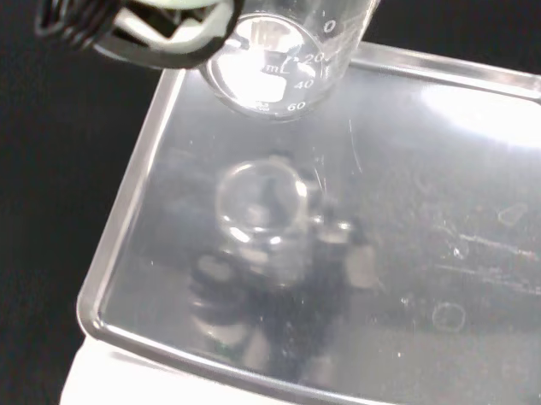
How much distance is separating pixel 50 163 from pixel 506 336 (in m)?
0.212

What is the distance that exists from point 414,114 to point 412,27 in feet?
0.155

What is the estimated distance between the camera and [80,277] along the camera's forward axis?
0.734 feet

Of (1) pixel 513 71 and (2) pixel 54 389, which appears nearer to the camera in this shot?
(2) pixel 54 389

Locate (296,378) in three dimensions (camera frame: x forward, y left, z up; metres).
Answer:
(0.209, -0.010, -0.070)

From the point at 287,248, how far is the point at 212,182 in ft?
0.151

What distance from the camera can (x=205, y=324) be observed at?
0.712 ft

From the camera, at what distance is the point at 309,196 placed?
0.235 m

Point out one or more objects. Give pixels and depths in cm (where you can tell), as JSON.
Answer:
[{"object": "beaker", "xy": [278, 66]}, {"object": "balance pan", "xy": [406, 279], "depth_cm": 22.2}]

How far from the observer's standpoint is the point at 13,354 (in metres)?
0.213

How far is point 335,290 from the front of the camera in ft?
0.724

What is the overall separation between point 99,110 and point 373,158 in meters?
0.132

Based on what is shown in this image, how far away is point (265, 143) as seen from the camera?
244mm

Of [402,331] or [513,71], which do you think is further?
[513,71]

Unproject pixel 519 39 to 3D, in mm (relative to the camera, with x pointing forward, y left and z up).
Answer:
(261, -123, 81)

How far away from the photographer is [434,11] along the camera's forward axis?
0.872 ft

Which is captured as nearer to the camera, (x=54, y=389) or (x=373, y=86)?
(x=54, y=389)

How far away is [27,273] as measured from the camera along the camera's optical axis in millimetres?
224
